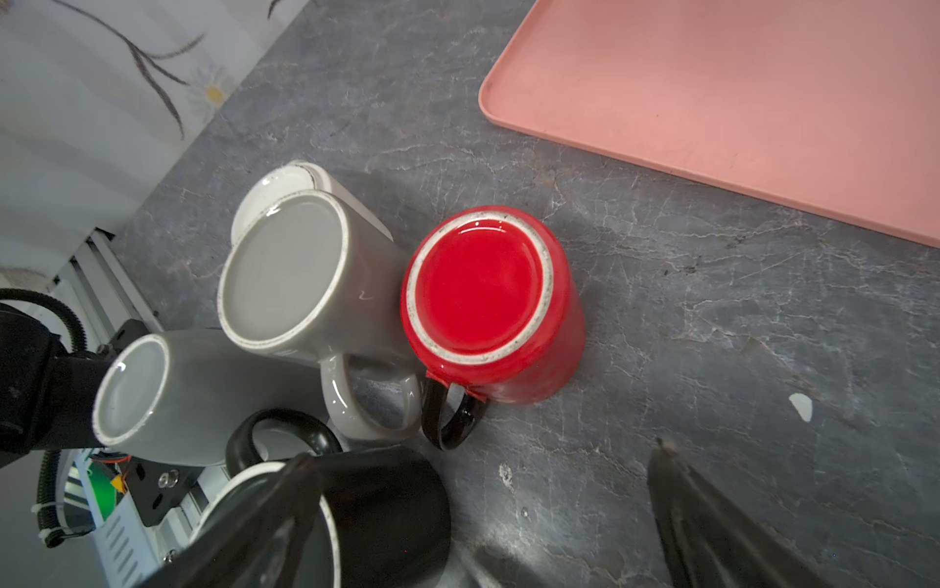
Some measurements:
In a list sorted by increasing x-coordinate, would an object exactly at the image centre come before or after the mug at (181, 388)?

after

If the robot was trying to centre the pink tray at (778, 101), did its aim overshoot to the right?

no

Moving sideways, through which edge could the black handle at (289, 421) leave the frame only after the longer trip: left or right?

right

